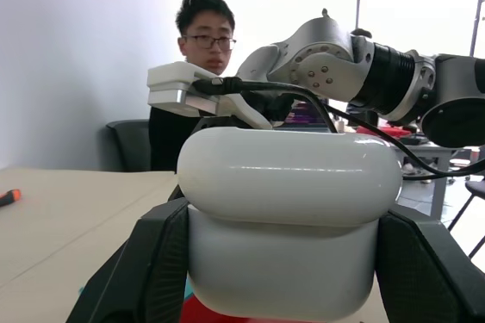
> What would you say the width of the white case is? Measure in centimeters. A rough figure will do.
5 centimeters
